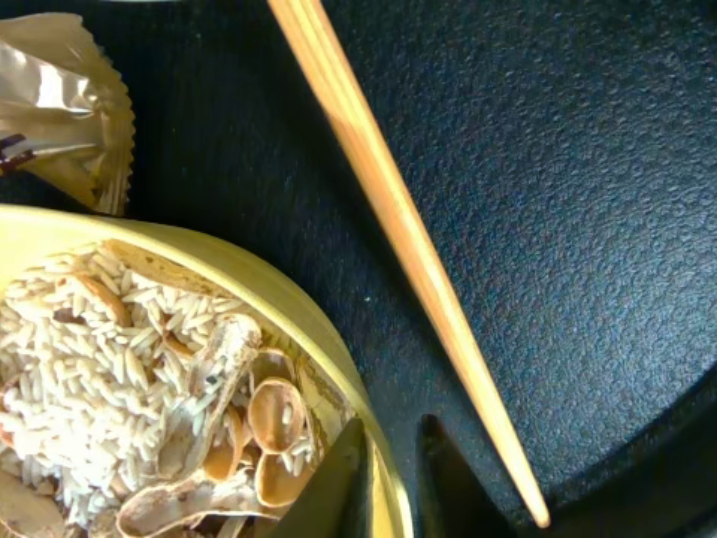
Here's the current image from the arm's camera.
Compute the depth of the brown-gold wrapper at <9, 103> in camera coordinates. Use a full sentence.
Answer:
The range from the camera to the brown-gold wrapper at <9, 103> is 0.096 metres.
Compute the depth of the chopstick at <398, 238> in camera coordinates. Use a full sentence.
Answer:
The range from the camera to the chopstick at <398, 238> is 0.100 metres.
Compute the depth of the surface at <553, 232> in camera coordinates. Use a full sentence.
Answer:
The range from the camera to the surface at <553, 232> is 0.113 metres.
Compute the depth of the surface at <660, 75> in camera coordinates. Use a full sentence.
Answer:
The range from the camera to the surface at <660, 75> is 0.102 metres.
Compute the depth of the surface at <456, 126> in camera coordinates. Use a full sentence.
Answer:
The range from the camera to the surface at <456, 126> is 0.109 metres.
